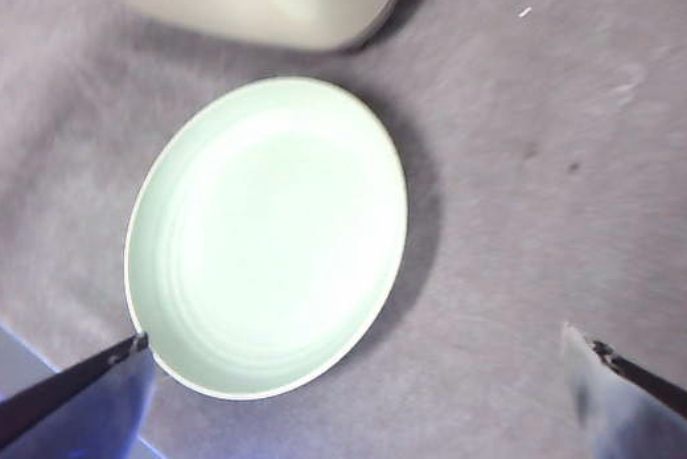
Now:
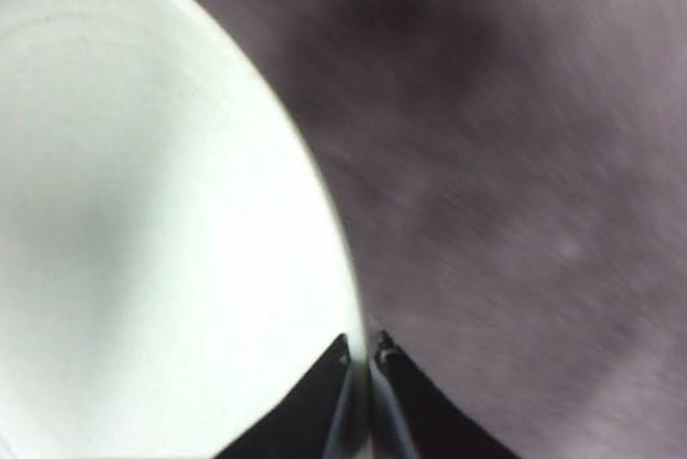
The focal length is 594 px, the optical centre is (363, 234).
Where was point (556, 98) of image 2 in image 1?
[425, 109]
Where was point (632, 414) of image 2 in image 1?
[475, 274]
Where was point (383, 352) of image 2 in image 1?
on the gripper
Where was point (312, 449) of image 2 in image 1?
on the gripper
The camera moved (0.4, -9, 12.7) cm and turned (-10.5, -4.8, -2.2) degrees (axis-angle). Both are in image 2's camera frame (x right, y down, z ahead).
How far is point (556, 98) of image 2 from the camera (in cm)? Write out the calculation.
Match in image 1: (425, 109)
Lens distortion: small
With the camera's turn undone = (425, 109) rotated by (10.5, 4.8, 2.2) degrees = (488, -9)
Parallax in y = -9 - 98 = -107 px
Pixels from centre = -9 - 234 = -243 px
Depth = (focal length * move down - pixels from centre * move ahead) / parallax = (594 * (-9) - (-243) * 12.7) / (-107) = (-5346 - (-3086.1)) / (-107) = -2259.9 / (-107) = 21.1 cm
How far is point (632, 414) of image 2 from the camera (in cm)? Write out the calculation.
Match in image 1: (475, 274)
Lens distortion: small
With the camera's turn undone = (475, 274) rotated by (10.5, 4.8, 2.2) degrees = (529, 170)
Parallax in y = 170 - 414 = -244 px
Pixels from centre = 170 - 234 = -64 px
Depth = (focal length * move down - pixels from centre * move ahead) / parallax = (594 * (-9) - (-64) * 12.7) / (-244) = (-5346 - (-812.8)) / (-244) = -4533.2 / (-244) = 18.6 cm
